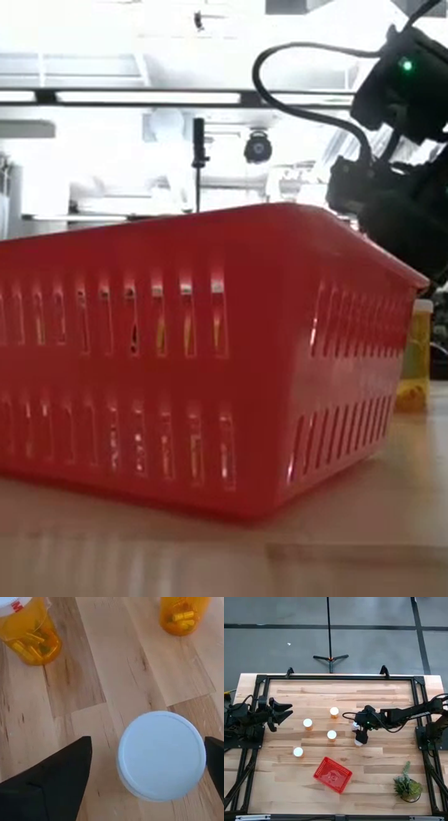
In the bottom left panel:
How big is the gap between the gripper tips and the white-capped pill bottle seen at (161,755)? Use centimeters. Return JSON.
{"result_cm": 3.0}
